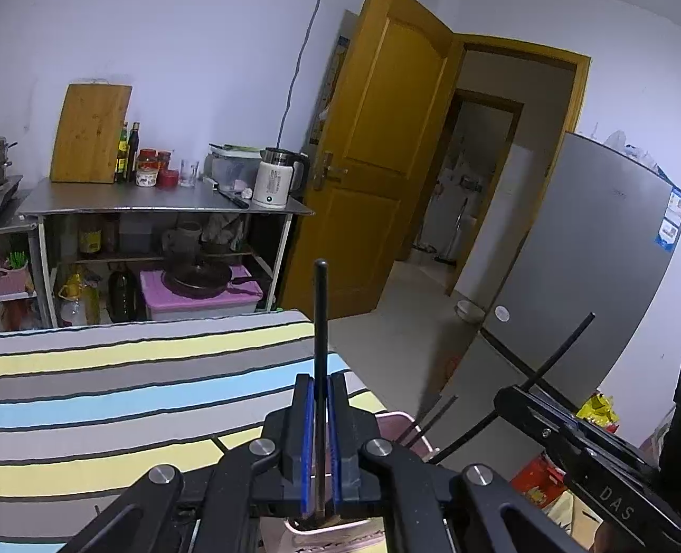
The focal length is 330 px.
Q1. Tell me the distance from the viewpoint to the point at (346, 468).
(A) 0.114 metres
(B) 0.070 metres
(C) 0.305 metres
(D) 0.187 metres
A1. B

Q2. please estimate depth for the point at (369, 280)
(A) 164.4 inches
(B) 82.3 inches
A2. B

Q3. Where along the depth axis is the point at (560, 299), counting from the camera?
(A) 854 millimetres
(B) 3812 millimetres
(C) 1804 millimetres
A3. A

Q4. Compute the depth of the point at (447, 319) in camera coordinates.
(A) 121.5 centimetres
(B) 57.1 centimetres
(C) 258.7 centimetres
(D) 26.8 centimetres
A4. C

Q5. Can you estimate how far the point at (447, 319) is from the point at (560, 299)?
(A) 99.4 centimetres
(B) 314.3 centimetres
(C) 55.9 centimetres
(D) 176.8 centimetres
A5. D

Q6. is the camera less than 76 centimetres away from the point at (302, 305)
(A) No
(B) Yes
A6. A

